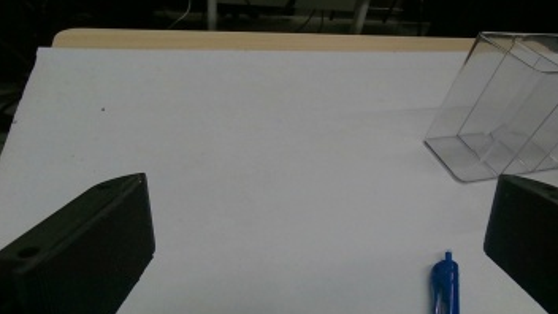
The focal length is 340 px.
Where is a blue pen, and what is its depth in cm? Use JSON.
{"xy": [444, 270], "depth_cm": 20.5}
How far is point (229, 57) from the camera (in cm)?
36.7
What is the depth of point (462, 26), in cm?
132.5
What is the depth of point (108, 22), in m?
1.473
